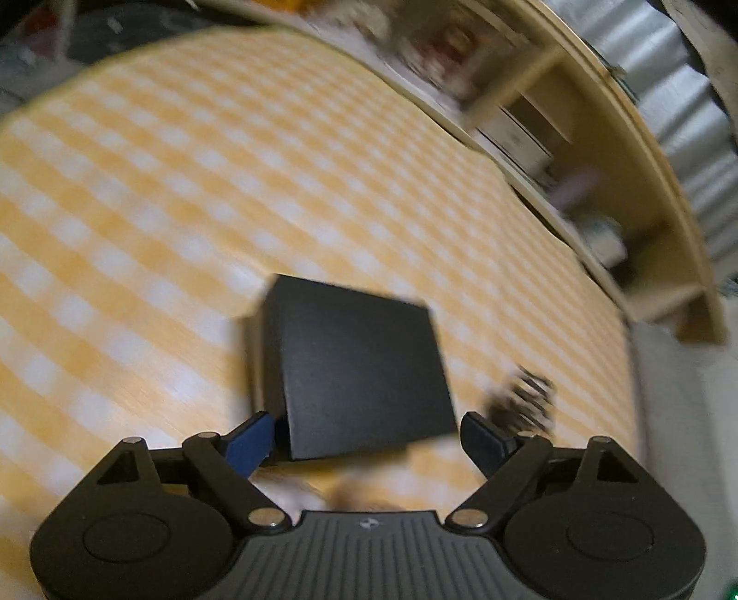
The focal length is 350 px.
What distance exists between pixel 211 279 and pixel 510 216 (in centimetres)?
46.1

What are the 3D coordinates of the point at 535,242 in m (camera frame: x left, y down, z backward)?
(-0.278, -0.156, -0.510)

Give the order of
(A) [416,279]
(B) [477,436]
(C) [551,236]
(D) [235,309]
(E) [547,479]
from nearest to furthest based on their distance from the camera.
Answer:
1. (E) [547,479]
2. (B) [477,436]
3. (D) [235,309]
4. (A) [416,279]
5. (C) [551,236]

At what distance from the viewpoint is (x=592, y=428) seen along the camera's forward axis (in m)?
0.41

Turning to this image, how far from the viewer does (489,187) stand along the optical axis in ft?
1.52

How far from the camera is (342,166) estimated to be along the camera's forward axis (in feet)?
0.99

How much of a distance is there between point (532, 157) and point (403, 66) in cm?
30.9

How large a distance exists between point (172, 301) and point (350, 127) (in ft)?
0.93

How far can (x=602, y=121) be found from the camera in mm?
533

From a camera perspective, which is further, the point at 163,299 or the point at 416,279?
the point at 416,279

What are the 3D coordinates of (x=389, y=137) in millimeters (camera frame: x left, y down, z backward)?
(-27, -246, -375)

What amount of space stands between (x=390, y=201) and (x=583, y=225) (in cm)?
63.2

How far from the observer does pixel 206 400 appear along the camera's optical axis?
16.7 cm

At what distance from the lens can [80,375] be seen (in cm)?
12.7

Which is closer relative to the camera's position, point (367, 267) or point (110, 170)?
point (110, 170)

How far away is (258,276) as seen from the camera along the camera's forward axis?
0.700 feet

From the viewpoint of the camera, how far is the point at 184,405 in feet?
0.52

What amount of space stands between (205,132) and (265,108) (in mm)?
82

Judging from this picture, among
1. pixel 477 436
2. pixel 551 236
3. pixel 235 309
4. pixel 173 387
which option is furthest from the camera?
pixel 551 236

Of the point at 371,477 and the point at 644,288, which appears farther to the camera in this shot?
the point at 644,288

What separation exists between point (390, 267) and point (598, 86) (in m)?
0.49

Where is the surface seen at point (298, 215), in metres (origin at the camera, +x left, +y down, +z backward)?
(0.054, -0.093, -0.251)

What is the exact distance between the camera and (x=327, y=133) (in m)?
0.31
